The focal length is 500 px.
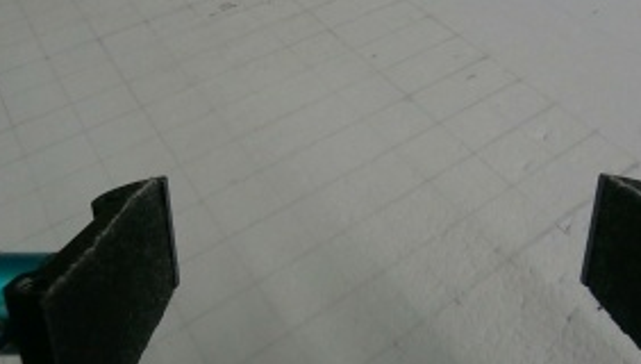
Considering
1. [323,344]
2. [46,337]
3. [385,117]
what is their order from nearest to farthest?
[46,337] < [323,344] < [385,117]

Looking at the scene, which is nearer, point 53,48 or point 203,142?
point 203,142

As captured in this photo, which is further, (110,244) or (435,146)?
(435,146)

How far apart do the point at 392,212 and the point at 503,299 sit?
4.5cm

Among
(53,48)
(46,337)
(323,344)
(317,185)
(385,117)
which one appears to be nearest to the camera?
(46,337)

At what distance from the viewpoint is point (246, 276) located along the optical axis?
0.515 ft

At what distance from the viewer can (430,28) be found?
239 millimetres

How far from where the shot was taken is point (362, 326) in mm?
146

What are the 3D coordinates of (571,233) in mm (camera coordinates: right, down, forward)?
(84, 17, 164)

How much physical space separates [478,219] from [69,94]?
0.176 m

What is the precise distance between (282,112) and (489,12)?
123 mm

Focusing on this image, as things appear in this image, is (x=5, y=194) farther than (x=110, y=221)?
Yes

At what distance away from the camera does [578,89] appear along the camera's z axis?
0.209 m

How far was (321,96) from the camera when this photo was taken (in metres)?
0.209

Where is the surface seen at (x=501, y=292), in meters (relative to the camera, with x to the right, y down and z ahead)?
(0.056, 0.034, 0.151)

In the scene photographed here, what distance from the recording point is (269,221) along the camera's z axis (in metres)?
0.170

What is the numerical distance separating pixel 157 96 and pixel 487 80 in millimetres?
142

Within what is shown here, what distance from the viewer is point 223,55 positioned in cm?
22.8

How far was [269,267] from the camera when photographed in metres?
0.159

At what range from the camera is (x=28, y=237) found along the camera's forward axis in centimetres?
16.8

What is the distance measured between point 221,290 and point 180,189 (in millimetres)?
44

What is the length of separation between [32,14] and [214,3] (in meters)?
0.092

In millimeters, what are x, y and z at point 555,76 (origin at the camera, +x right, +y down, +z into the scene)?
(103, -46, 215)
